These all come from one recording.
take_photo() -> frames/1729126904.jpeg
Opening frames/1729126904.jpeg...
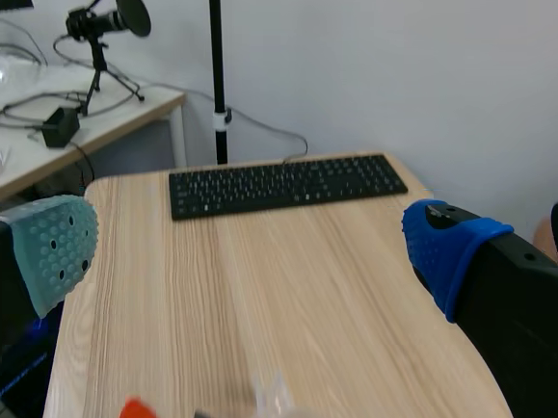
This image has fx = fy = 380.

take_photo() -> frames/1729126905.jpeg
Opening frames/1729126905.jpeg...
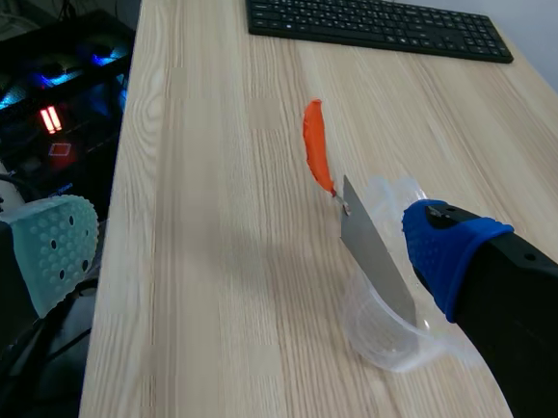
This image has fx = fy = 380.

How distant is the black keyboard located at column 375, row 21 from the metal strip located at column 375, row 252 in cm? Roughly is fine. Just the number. 44
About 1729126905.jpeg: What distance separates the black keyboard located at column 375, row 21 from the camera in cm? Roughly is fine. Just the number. 54
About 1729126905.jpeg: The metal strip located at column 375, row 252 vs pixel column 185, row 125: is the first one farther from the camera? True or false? false
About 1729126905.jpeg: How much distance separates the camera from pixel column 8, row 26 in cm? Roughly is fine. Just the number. 133
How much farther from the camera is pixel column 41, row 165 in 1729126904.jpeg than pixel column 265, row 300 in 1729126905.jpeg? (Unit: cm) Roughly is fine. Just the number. 42
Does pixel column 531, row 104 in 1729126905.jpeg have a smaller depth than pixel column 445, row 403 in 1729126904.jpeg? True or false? false
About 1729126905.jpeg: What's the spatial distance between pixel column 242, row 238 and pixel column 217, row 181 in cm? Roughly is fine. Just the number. 6
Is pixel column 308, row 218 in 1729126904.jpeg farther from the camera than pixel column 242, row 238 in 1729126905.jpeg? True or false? true
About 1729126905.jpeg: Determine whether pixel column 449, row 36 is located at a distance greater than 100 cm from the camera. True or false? false
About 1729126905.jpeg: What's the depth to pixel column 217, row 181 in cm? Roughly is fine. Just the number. 34
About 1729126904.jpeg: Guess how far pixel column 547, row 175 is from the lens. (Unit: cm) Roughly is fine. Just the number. 65
